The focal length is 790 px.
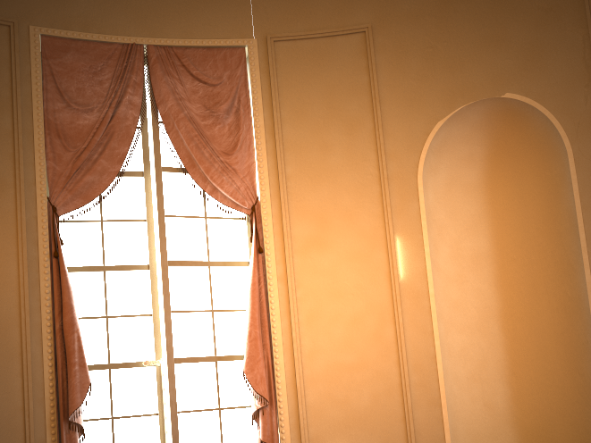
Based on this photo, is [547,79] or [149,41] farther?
[149,41]

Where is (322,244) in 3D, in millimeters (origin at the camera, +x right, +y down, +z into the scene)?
(172, 148, 5097)

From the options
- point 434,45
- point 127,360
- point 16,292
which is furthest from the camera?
point 434,45

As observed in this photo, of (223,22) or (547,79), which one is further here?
(223,22)

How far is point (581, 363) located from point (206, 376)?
2.35 metres

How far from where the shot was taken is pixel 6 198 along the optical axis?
4.69 m

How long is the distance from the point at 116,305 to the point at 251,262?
0.90 metres

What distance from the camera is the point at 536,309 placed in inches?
202

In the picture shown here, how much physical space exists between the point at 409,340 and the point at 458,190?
1.14 m

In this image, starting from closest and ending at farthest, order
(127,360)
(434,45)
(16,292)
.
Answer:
(16,292), (127,360), (434,45)

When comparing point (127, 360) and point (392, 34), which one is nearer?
point (127, 360)

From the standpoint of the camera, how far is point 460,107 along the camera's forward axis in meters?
5.14

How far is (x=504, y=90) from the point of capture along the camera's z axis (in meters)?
5.05

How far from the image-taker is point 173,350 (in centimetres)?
490

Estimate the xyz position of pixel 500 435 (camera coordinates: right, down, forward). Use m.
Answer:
(1.33, 1.39, 5.01)

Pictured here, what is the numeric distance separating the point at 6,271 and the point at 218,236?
1348 mm

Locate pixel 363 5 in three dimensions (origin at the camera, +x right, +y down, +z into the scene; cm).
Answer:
(45, -143, 545)

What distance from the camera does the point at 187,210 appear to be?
5.21 metres

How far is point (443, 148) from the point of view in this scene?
5.31 m

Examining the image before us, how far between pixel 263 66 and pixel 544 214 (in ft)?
6.87

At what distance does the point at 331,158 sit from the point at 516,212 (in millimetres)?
1295

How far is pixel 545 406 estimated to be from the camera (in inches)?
196

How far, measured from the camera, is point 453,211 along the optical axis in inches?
210
